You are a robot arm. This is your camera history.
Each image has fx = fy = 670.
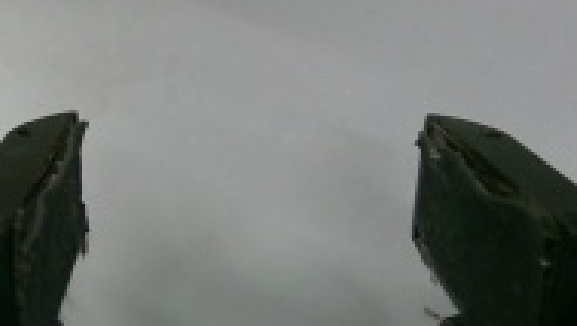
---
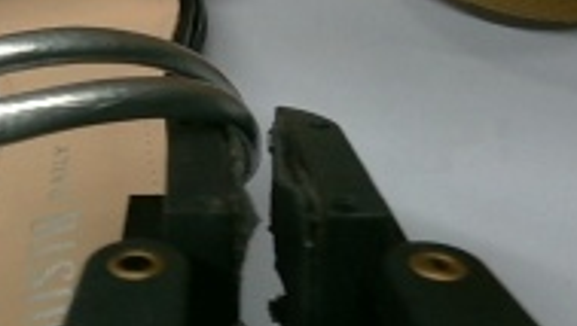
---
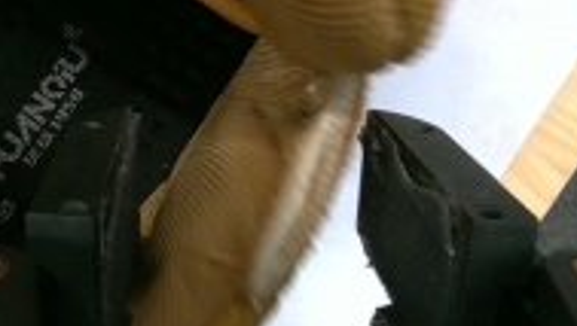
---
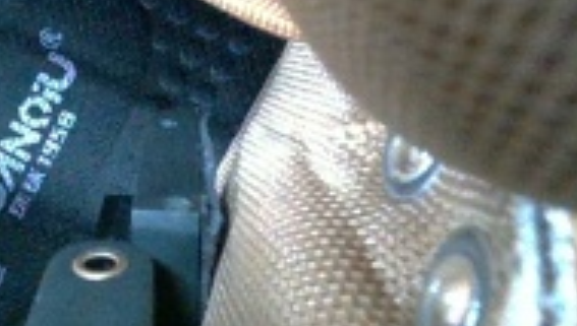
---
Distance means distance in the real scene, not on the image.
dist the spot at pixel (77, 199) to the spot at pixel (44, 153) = 0.011 metres.
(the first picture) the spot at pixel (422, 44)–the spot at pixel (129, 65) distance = 0.065 metres.
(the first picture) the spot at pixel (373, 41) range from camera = 0.151 metres.
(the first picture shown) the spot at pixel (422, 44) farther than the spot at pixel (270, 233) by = 0.025 metres.
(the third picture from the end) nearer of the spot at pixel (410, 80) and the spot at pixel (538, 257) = The spot at pixel (538, 257).
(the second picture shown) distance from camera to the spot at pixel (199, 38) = 0.192 metres.
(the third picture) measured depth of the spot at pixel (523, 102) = 0.249 metres.
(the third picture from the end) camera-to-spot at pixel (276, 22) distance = 0.200 metres.
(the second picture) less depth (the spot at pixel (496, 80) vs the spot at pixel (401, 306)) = The spot at pixel (401, 306).
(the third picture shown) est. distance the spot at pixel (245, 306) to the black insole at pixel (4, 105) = 0.110 metres.
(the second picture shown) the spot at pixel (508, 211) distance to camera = 0.163 metres.
